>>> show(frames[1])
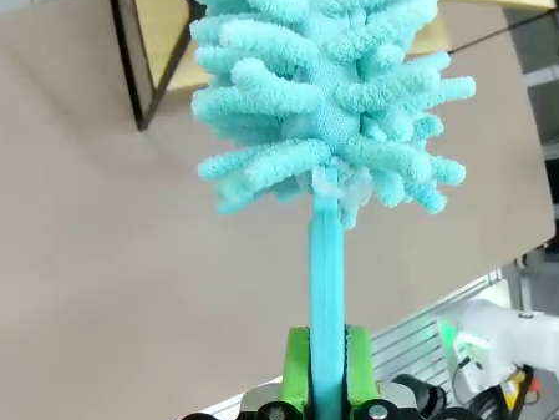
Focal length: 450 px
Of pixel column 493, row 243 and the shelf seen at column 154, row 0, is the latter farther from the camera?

nope

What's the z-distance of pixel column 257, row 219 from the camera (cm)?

Roughly 62.3 cm from the viewpoint.

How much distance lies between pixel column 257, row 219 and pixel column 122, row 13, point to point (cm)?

About 34.6 cm, straight-line.

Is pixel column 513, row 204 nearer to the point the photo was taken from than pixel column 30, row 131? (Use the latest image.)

nope

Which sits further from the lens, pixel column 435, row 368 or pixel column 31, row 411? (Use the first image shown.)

I'd go with pixel column 435, row 368.

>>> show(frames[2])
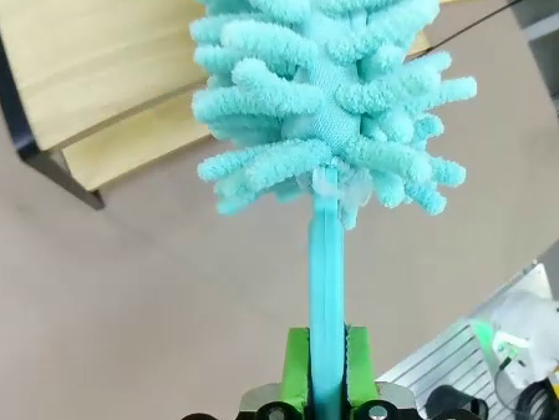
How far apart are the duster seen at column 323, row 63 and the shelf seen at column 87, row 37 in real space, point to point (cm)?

My estimate is 14.7 cm.

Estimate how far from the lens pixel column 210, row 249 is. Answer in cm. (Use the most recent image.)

Close to 55.4 cm.

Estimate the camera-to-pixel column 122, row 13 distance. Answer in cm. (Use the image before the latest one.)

Estimated at 55.7 cm.

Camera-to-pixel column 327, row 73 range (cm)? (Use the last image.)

11.1 cm.

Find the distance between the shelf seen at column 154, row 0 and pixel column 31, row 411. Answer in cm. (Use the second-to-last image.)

It comes to 52.1 cm.

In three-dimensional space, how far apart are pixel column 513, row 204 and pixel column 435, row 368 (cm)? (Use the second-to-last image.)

It's about 39.1 cm.

